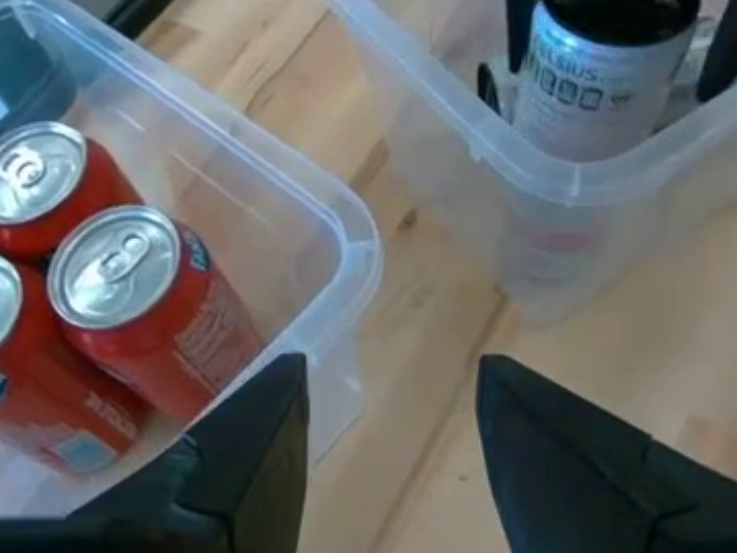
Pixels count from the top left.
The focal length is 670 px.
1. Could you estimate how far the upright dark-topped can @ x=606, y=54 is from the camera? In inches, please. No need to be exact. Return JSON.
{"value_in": 9}
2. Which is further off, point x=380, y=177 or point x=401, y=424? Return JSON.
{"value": "point x=380, y=177"}
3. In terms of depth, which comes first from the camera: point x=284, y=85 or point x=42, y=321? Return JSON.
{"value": "point x=42, y=321"}
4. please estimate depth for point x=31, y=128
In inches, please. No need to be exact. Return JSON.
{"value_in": 12}
